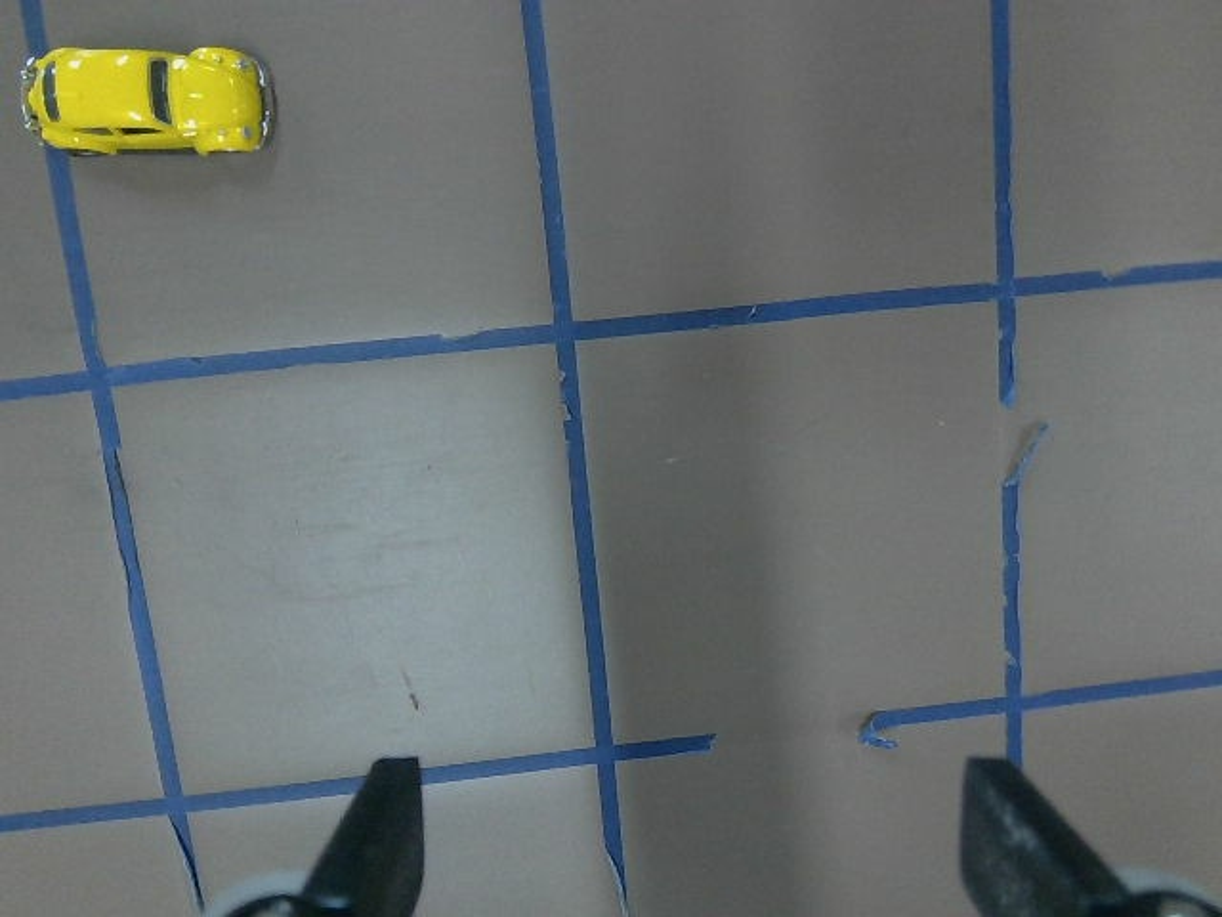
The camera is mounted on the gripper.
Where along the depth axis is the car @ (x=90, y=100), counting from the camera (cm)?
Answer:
It's 40.6 cm away.
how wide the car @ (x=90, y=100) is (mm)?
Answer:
44 mm or so.
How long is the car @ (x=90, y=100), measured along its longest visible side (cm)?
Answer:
It's 11.6 cm long.
